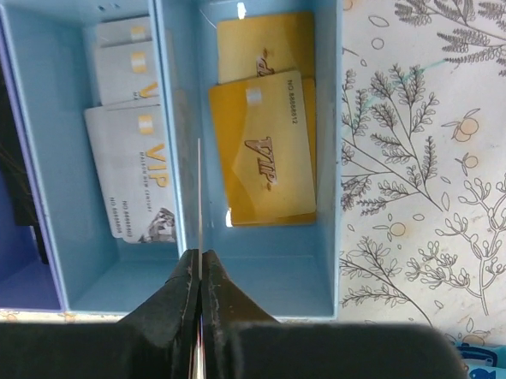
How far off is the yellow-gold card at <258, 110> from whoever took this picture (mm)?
Roughly 218 millimetres
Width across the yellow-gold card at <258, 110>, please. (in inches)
Roughly 2.1 inches
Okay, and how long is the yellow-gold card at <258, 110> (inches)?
Roughly 3.4 inches
